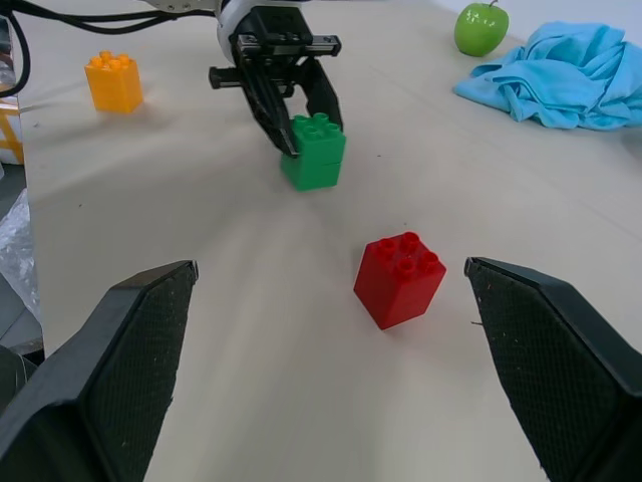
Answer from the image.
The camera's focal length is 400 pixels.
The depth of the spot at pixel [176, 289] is 3 inches.
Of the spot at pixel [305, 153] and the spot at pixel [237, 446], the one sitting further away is the spot at pixel [305, 153].
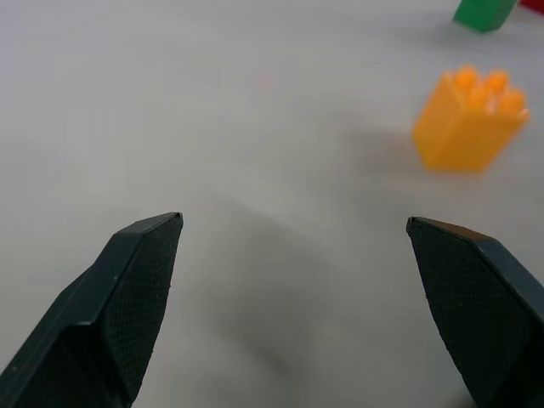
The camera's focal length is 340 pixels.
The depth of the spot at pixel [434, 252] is 3 inches.
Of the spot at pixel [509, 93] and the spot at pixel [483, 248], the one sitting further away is the spot at pixel [509, 93].
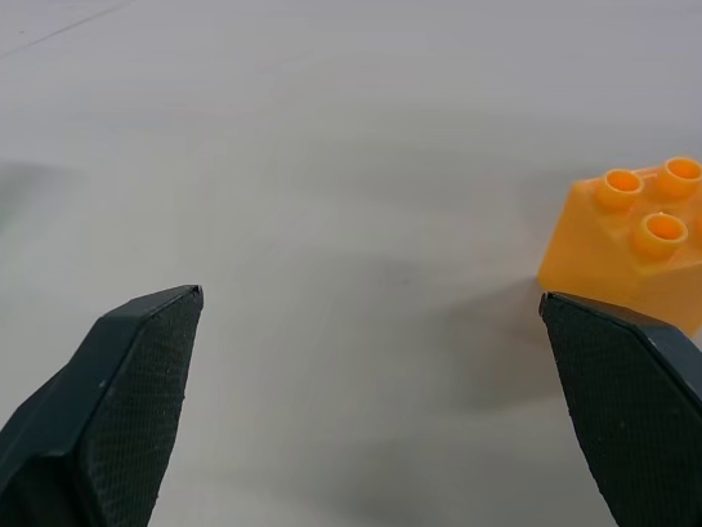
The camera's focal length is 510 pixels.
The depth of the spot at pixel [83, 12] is 13 inches.
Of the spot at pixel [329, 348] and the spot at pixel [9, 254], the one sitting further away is the spot at pixel [9, 254].
